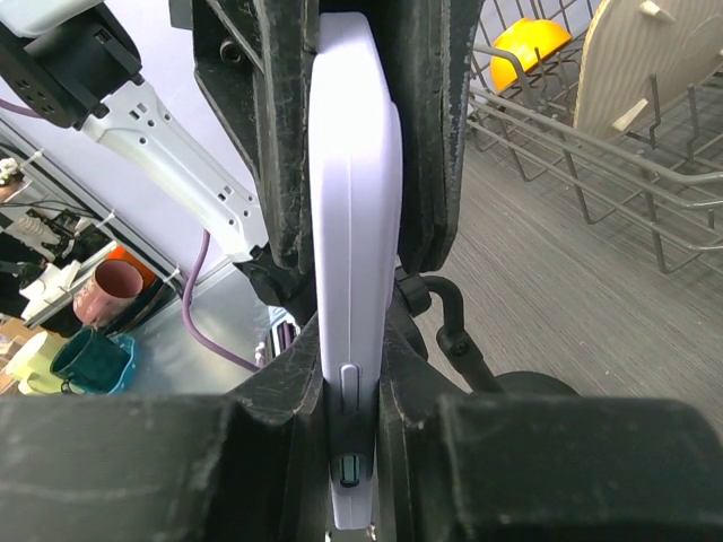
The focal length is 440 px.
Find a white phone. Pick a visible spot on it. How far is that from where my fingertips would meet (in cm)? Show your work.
Where the fingertips would meet: pixel (354, 324), depth ≈ 14.9 cm
White phone: pixel (355, 130), depth ≈ 5.9 cm
Ahead = object depth - fingertip depth = 5.9 - 14.9 = -9.0 cm
Right of the fingertips ≈ 0.2 cm
Down from the fingertips ≈ -3.7 cm
Total distance = sqrt(ahead^2 + right^2 + down^2) = sqrt((-9.0)^2 + 0.2^2 + (-3.7)^2) = 9.7 cm
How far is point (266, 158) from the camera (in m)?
0.088
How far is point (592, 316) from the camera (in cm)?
38.6
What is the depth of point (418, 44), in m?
0.074
